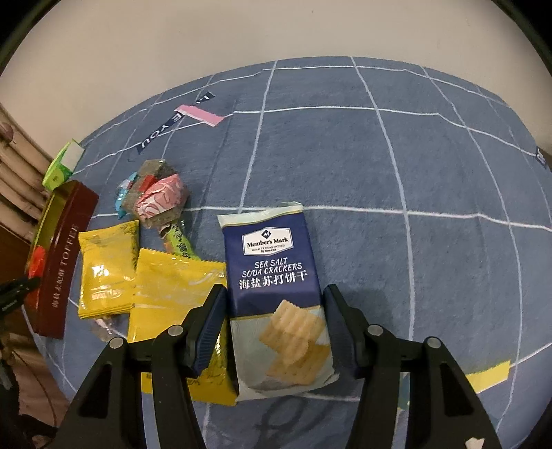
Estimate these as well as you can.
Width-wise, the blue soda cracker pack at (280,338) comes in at 4.8 cm.
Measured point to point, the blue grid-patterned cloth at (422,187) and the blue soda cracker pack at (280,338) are 15.0 cm apart.
